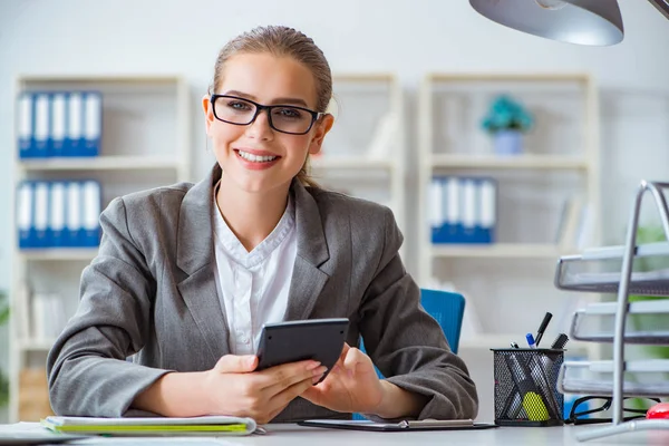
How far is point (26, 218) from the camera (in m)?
4.336
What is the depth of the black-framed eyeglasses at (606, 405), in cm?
149.0
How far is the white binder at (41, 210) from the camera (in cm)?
433.2
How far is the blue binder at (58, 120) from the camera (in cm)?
440.2
